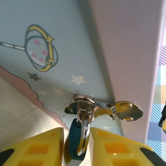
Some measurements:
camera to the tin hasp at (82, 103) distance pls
about 6.9cm
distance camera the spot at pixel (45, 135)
about 7.5cm
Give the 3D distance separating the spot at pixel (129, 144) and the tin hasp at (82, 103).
about 3.0cm
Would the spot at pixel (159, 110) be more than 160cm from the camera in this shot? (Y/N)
N
